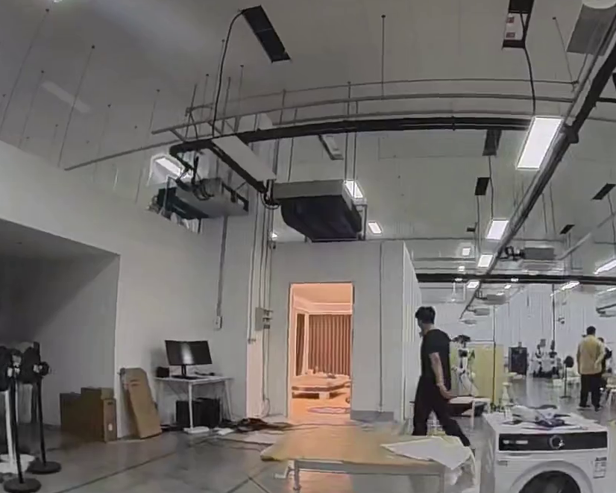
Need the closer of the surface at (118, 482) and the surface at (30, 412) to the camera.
surface at (118, 482)

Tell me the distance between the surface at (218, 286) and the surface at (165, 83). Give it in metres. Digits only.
3.50

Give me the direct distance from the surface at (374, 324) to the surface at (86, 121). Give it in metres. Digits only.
6.66

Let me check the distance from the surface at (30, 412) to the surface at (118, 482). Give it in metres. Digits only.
3.09

